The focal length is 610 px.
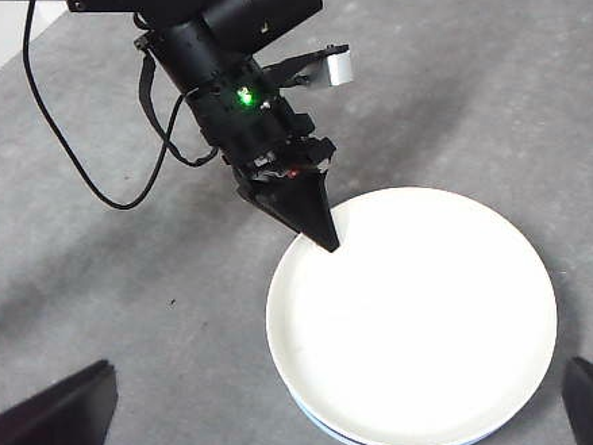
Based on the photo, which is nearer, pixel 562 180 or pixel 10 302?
pixel 562 180

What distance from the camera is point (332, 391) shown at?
1.419ft

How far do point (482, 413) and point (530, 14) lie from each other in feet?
1.483

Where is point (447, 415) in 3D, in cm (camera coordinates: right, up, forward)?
(10.2, -13.0, 40.3)

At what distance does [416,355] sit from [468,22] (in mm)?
406

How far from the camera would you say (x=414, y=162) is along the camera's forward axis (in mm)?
562

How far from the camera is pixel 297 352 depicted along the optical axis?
45.6 cm

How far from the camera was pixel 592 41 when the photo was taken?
1.961 feet

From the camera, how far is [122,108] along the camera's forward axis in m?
0.726

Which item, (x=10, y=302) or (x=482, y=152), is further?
(x=10, y=302)

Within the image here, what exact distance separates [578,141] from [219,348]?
35.8 centimetres

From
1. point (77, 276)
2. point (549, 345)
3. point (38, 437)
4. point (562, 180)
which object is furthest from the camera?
point (77, 276)

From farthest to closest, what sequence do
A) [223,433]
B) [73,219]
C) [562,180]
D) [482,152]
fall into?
[73,219] > [482,152] > [562,180] > [223,433]

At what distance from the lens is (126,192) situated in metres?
0.636

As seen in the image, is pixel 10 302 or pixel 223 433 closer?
pixel 223 433

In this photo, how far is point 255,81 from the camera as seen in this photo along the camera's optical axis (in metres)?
0.403

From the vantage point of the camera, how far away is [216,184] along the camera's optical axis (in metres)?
0.610

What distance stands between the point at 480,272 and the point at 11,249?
0.456m

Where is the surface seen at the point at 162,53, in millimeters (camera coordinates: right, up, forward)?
(-84, 107, 395)

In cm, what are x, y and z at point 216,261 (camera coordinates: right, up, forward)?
(-7.1, -3.5, 54.9)

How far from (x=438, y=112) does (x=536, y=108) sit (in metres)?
0.092

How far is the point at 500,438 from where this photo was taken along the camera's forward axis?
39.5cm

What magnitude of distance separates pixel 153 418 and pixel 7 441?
1.329 feet
